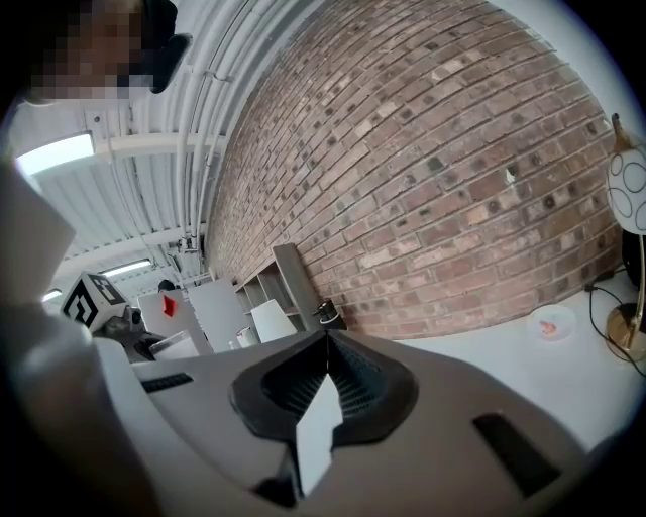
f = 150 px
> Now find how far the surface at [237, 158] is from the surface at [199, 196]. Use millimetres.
908 millimetres
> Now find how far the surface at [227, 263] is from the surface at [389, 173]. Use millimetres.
1991 millimetres
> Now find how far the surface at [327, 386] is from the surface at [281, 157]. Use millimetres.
1032 millimetres
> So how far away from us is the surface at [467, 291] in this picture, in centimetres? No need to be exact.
35 centimetres
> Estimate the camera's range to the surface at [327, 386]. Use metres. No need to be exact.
0.45 metres
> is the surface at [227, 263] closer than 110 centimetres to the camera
No
